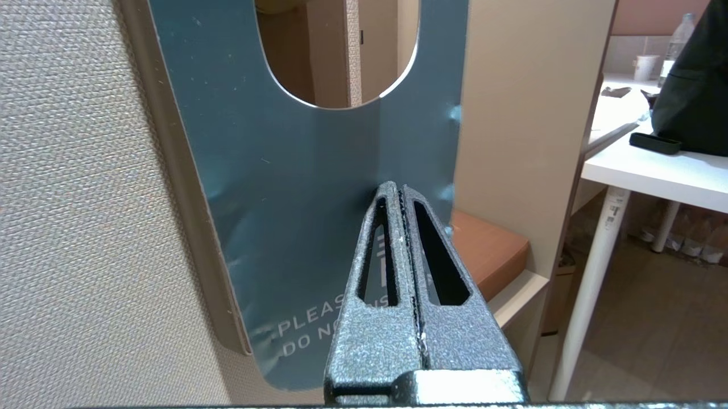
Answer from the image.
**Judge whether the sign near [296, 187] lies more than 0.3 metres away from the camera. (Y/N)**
N

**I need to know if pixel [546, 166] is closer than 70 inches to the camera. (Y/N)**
Y

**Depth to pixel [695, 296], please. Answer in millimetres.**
1360 millimetres

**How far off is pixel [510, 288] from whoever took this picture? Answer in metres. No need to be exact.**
0.83 metres

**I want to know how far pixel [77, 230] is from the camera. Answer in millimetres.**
129 millimetres

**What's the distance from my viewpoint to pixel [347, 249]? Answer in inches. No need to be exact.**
5 inches

